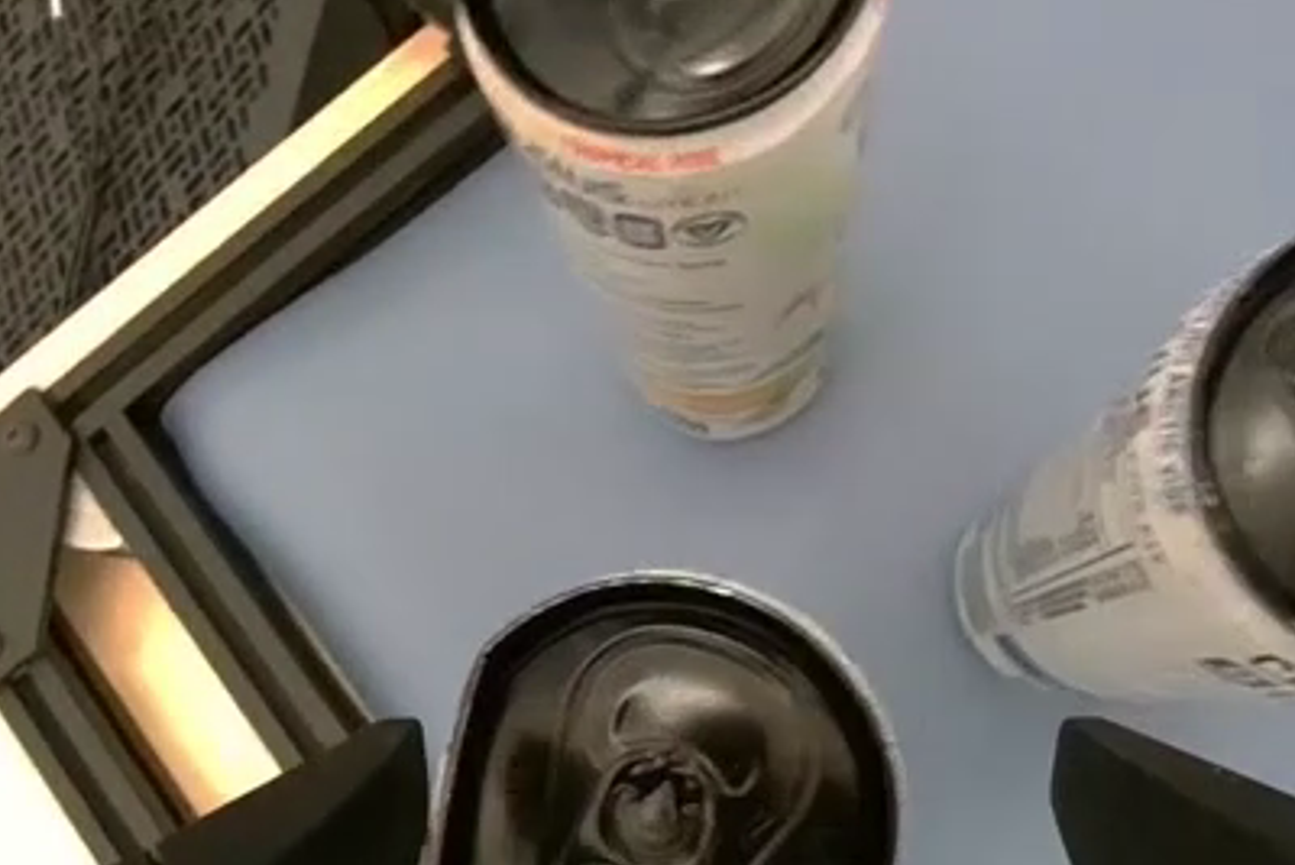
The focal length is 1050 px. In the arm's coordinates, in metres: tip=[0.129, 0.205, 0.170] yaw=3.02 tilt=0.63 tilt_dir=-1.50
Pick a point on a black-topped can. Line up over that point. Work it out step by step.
Black-topped can: pixel (665, 818)
Going straight down, the gripper lands at: (740, 765)
Offset right in the image: about -0.007 m
Offset up in the image: about -0.005 m
Image right, in the arm's axes = (cos(yaw), sin(yaw)) = (cos(3.02), sin(3.02)) = (-0.993, 0.121)
Image up, in the arm's axes = (-sin(yaw), cos(yaw)) = (-0.121, -0.993)
Move = offset right * image right + offset up * image up = -0.007 * (-0.993, 0.121) + (-0.005) * (-0.121, -0.993) = (0.008, 0.004) m
Target = tip + move = (0.129, 0.205) + (0.008, 0.004) = (0.137, 0.209) m
Length of the move = sqrt(0.008^2 + 0.004^2) = 0.009 m
Lined up before moving (within 0.02 m)? 0.009 < 0.02, so yes
